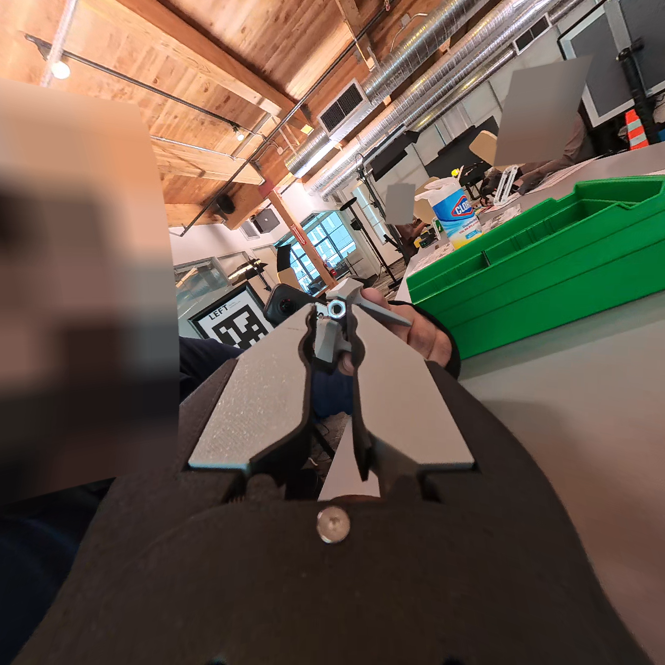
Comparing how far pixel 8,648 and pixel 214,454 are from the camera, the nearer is pixel 214,454.
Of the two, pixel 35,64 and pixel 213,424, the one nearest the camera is pixel 213,424.
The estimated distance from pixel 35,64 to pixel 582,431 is 355.0 centimetres.
